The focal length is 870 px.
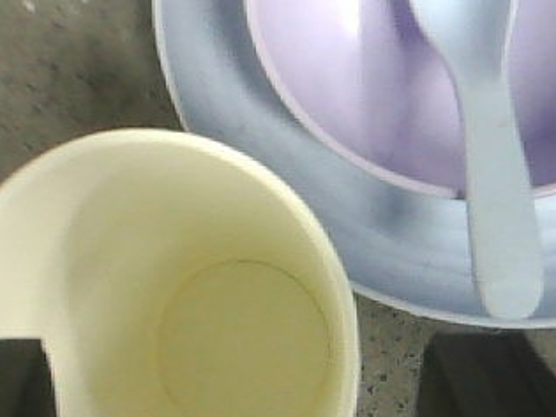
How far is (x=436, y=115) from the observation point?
0.282 m

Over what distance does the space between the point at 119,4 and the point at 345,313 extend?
0.636 feet

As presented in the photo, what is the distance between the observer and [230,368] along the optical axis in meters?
0.285

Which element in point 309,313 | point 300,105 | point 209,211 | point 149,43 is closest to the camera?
point 209,211

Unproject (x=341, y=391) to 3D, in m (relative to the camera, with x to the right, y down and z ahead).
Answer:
(0.012, 0.036, 0.176)

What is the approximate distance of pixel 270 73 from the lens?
0.251 m

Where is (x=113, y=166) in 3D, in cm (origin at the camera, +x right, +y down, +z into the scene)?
(-3.9, -1.0, 20.3)

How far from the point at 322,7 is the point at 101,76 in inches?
3.45

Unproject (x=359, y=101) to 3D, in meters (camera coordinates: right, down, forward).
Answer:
(0.026, -0.034, 0.282)

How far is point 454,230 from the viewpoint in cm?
28.7

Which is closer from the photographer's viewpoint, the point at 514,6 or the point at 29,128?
the point at 514,6

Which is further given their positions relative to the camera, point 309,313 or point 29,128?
point 29,128

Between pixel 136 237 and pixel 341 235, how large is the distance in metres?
0.073

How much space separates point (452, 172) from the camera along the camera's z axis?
0.253 meters

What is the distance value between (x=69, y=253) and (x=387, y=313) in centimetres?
11.9

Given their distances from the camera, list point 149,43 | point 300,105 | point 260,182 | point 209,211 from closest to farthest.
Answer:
point 260,182, point 209,211, point 300,105, point 149,43

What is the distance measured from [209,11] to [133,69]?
39mm

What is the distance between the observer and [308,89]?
26.5cm

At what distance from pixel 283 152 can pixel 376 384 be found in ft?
0.272

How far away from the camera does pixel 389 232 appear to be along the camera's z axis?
0.286 meters

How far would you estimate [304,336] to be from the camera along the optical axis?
0.928 feet

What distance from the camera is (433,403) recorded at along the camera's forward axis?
0.346 feet

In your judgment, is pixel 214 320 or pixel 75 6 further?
pixel 75 6
